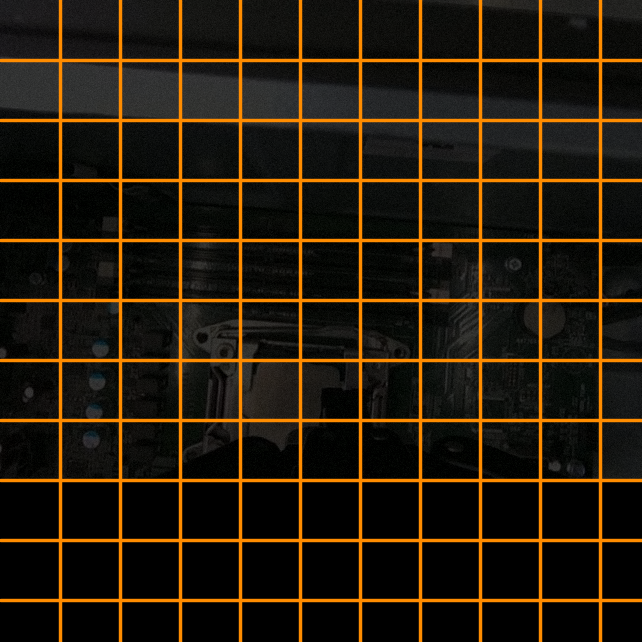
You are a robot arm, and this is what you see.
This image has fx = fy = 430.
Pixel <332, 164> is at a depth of 119 millimetres.
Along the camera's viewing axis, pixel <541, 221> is 183 millimetres out.
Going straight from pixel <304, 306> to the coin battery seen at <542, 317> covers 111 millimetres.
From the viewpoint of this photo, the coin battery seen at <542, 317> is 199 millimetres away.
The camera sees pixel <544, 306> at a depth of 200 millimetres.
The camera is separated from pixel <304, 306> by 202 millimetres.
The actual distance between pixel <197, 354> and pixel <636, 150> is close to 187 millimetres.
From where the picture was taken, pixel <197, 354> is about 201 millimetres away.
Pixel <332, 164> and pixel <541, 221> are 112 millimetres apart.
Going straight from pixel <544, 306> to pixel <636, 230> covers 50 millimetres.
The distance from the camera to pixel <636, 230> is 174 millimetres.
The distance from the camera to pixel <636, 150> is 59 millimetres.
